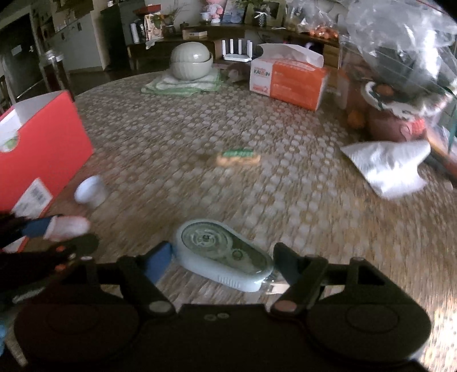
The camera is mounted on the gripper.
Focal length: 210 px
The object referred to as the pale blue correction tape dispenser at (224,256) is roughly 6.8 centimetres long.
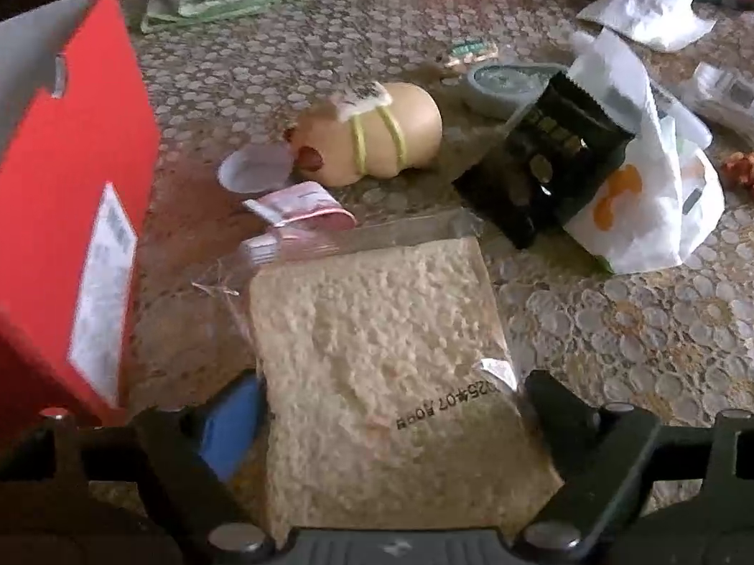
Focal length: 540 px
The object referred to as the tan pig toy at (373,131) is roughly 7.6 centimetres long.
